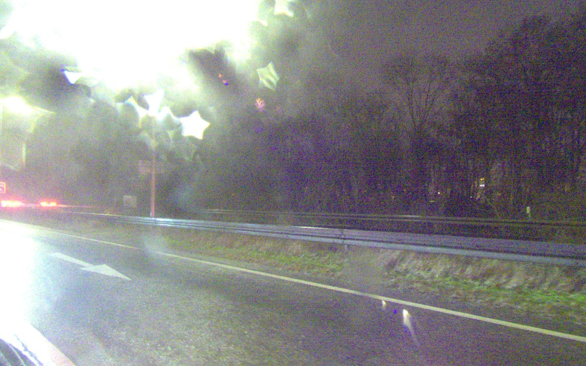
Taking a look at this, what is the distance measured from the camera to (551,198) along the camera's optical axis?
52.0 feet

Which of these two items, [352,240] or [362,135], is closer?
[352,240]

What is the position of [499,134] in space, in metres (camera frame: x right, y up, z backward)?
(13.58, 3.09, -22.89)

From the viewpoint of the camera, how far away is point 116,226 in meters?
15.5

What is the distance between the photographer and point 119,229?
14456 millimetres

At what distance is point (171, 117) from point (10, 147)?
18701 millimetres

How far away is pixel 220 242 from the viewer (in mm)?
9643

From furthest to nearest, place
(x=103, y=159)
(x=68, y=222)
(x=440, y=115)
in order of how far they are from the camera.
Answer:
(x=103, y=159), (x=440, y=115), (x=68, y=222)

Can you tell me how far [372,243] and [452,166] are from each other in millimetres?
33537

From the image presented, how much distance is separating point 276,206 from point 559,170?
23.0 meters

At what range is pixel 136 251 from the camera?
31.0ft

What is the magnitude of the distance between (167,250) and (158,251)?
0.38 meters

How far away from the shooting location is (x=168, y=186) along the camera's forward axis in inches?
1944

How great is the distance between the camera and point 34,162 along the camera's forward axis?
34.9m

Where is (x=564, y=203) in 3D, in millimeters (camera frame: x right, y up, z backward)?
(12171, -907, -15401)

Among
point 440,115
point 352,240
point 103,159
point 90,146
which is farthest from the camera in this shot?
point 90,146

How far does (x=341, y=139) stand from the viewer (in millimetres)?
25465

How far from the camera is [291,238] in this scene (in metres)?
8.09

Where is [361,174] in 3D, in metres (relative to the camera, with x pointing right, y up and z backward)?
(4.91, 0.56, -25.18)

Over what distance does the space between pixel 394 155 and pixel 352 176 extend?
12.0 ft

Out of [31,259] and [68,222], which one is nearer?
[31,259]

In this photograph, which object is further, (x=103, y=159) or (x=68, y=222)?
(x=103, y=159)

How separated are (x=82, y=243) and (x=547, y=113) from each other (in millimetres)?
26609
